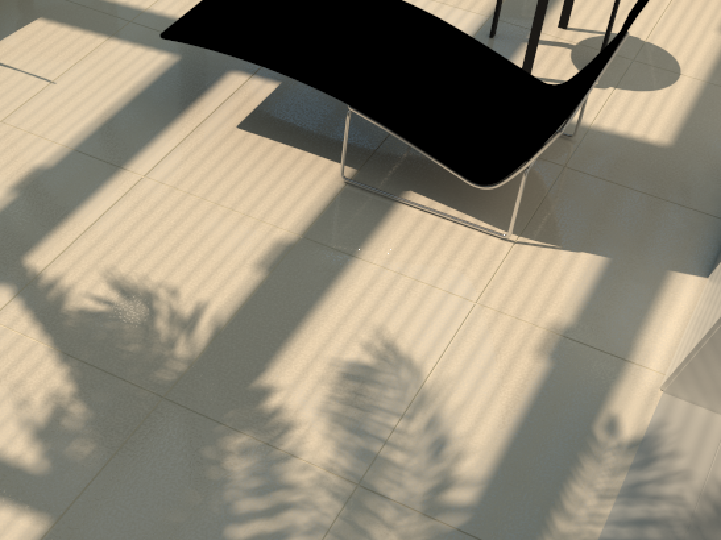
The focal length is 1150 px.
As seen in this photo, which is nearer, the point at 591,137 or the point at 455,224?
the point at 455,224

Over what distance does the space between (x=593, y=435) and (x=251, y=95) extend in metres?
2.57

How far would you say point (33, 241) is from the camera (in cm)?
489

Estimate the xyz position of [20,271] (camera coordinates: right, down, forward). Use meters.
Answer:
(-1.42, 0.00, 4.73)

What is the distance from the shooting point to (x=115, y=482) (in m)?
3.94

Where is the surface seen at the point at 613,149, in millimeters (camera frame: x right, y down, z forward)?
(1216, -569, 5835)

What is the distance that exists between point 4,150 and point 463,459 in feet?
8.72

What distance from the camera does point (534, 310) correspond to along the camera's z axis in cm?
488

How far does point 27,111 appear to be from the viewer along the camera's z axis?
5616mm

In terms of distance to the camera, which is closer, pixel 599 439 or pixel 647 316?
pixel 599 439

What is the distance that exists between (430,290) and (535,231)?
67 centimetres

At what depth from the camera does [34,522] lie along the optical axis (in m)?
3.78

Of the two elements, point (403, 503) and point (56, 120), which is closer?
point (403, 503)

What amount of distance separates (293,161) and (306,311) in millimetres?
1041

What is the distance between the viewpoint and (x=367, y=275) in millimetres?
4934

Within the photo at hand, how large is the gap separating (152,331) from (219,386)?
40 cm

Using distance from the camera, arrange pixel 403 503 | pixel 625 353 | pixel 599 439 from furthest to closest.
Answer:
1. pixel 625 353
2. pixel 599 439
3. pixel 403 503

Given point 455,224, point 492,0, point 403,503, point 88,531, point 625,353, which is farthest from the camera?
point 492,0

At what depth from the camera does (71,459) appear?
4.00m

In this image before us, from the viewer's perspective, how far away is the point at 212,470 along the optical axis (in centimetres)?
403

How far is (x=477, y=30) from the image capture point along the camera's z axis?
21.7 ft

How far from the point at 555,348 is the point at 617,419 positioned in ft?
1.37

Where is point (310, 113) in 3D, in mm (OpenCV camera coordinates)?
(-255, -764, 5828)
